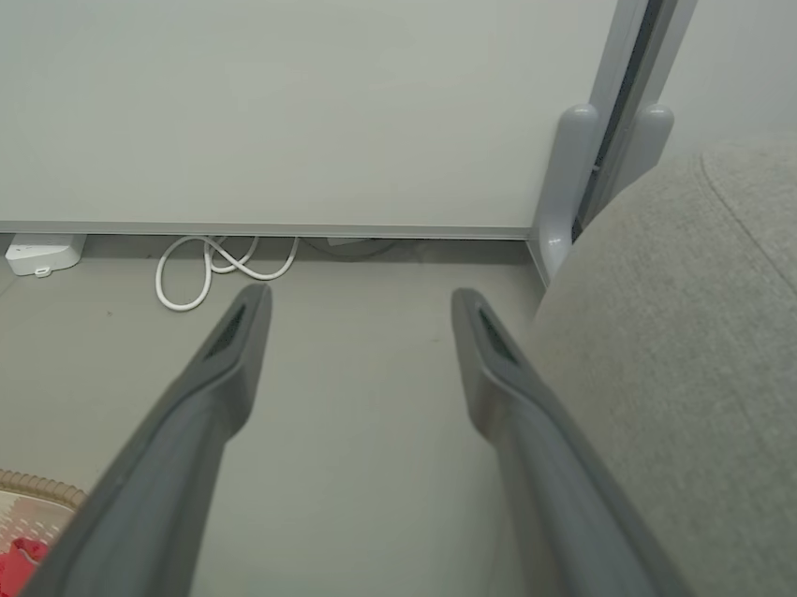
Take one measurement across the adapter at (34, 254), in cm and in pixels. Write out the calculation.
Physical size ≈ 10.3 cm
Endpoints: (5, 254), (80, 256)
Size in the image = √((80 − 5)² + (256 − 254)²) = 75 px
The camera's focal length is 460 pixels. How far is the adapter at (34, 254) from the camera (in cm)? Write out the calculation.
Distance = focal length × physical size / size in the image = 460 × 10.3 / 75 = 63.2 cm
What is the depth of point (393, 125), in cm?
50.9
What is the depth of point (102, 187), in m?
0.583
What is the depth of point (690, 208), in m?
0.197
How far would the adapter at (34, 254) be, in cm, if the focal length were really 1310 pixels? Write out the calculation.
Distance = focal length × physical size / size in the image = 1310 × 10.3 / 75 = 179.9 cm
